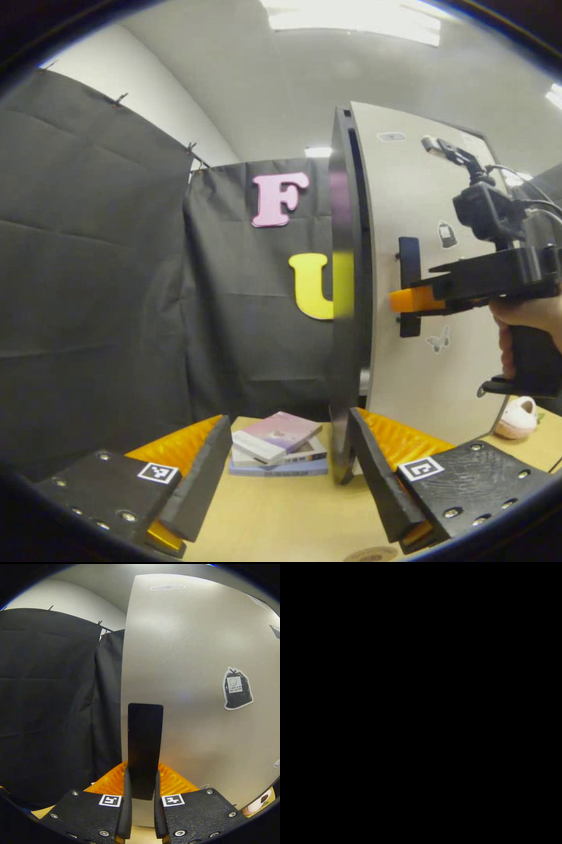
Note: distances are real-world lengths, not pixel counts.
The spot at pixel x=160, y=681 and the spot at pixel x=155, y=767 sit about 10.7 centimetres from each other.
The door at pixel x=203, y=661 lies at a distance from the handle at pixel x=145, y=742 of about 11.8 centimetres.
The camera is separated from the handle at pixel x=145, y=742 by 11.1 centimetres.
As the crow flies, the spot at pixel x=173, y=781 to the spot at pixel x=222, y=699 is 10.9 centimetres.
